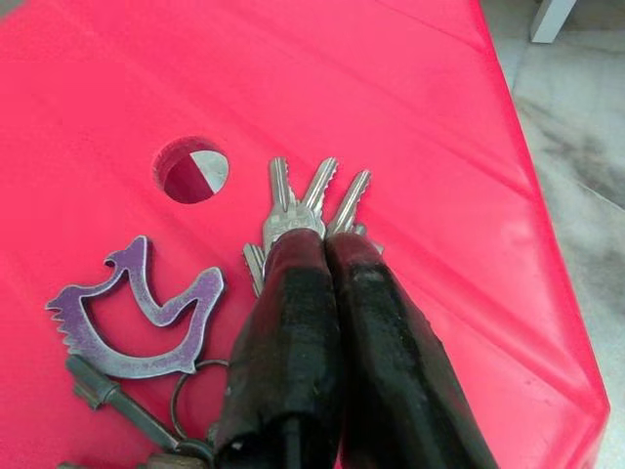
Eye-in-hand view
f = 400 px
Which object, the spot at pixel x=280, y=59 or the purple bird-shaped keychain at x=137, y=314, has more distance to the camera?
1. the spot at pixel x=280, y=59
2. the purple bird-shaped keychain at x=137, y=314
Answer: 1
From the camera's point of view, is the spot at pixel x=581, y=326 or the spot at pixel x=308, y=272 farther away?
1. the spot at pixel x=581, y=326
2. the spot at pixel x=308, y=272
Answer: 1
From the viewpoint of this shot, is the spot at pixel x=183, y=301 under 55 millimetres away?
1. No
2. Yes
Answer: 1
